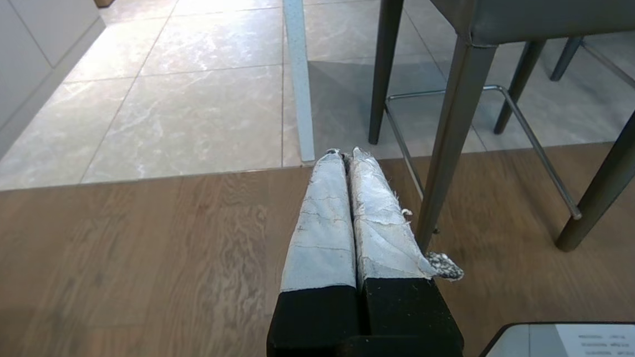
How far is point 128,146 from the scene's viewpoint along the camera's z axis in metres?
1.168

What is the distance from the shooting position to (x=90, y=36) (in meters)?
1.712

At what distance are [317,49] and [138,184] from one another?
3.081ft

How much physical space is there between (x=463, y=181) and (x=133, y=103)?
3.887 ft

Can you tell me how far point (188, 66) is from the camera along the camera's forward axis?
152.8cm

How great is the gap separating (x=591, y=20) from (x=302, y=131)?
2.240 feet

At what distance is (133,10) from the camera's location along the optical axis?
2.017 meters

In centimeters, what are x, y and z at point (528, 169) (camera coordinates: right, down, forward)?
(60.1, -2.6, 103.0)

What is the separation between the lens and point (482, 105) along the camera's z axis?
1240mm

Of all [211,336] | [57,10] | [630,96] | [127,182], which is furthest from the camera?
[57,10]

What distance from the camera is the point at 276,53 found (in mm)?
1565

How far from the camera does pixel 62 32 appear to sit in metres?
1.526

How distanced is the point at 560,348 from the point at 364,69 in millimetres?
1185

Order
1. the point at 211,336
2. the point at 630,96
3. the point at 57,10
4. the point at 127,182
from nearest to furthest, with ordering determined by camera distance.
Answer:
the point at 211,336 < the point at 127,182 < the point at 630,96 < the point at 57,10

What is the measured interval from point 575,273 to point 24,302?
1266 mm

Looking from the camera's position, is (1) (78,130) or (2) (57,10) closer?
(1) (78,130)

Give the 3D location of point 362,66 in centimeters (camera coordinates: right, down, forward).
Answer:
(18.1, -44.7, 144.9)

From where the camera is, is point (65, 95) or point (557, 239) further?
point (65, 95)

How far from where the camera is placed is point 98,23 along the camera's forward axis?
180.0 cm

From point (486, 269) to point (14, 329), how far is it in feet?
3.500

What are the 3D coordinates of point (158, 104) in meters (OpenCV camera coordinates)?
(-0.591, -0.276, 1.333)

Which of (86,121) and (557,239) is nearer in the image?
(557,239)

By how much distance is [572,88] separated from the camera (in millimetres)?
1285
